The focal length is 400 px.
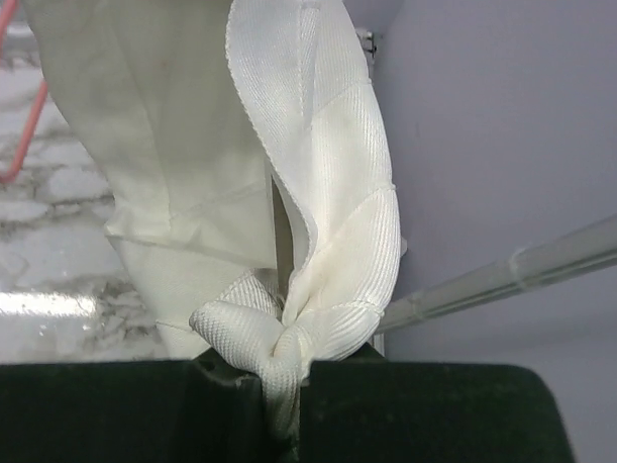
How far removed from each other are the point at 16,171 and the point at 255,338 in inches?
20.71

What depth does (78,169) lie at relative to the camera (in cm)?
50.1

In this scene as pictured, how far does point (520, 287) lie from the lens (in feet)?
0.67

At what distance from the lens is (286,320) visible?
103mm

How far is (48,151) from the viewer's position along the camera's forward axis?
497mm

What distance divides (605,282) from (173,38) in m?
0.34

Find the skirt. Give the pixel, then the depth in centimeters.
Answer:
[324,194], 10.4 centimeters

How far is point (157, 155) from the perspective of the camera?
19.7 cm

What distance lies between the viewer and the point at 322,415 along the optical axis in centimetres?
3.1

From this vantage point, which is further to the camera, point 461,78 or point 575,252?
point 461,78

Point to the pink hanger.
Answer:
(28, 132)

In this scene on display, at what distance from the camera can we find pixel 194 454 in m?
0.04

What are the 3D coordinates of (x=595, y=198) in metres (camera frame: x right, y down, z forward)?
(0.234, -0.027, 0.316)

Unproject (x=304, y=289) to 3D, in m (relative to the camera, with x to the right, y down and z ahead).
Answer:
(-0.001, 0.014, 0.095)

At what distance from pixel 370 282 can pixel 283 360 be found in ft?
0.09

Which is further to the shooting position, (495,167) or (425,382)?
(495,167)

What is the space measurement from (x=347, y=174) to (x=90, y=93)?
135 millimetres

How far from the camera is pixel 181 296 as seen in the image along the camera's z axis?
0.17 m

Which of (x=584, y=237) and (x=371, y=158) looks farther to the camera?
(x=584, y=237)
